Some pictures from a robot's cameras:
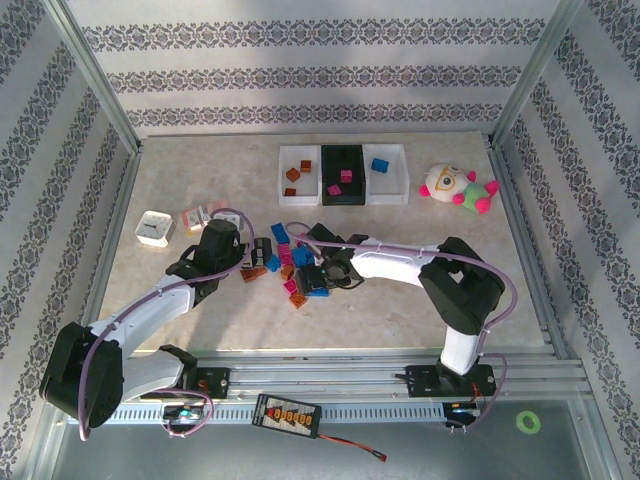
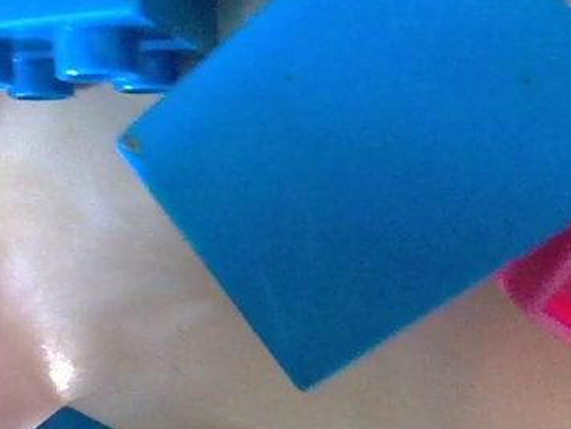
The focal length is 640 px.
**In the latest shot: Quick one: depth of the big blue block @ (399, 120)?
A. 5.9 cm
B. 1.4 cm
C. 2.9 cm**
A

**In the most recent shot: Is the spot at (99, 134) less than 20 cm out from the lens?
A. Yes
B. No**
A

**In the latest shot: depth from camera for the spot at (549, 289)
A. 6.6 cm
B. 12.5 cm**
A

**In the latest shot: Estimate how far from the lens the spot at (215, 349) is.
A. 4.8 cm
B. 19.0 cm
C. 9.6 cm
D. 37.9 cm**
C

